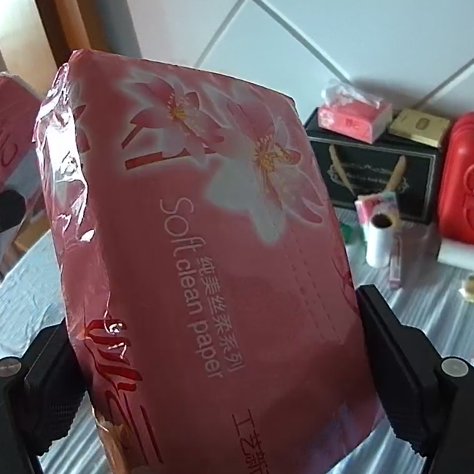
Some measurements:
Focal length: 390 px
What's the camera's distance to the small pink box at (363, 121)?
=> Roughly 641 mm.
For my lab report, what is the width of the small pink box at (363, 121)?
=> Roughly 71 mm.
